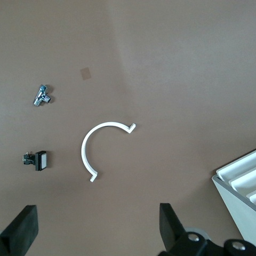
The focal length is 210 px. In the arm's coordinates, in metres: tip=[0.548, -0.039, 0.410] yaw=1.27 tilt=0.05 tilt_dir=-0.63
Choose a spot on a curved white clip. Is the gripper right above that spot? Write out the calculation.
Curved white clip: pixel (84, 150)
Where the gripper would land: (111, 132)
Offset right in the image: about -0.076 m
Offset up in the image: about -0.045 m
Image right, in the arm's axes = (cos(yaw), sin(yaw)) = (cos(1.27), sin(1.27)) = (0.296, 0.955)
Image up, in the arm's axes = (-sin(yaw), cos(yaw)) = (-0.955, 0.296)
Move = offset right * image right + offset up * image up = -0.076 * (0.296, 0.955) + (-0.045) * (-0.955, 0.296) = (0.020, -0.086) m
Target = tip + move = (0.548, -0.039) + (0.020, -0.086) = (0.568, -0.125) m
Length of the move = sqrt(0.020^2 + (-0.086)^2) = 0.088 m
Lined up (within 0.02 m)? 0.088 >= 0.02, so no
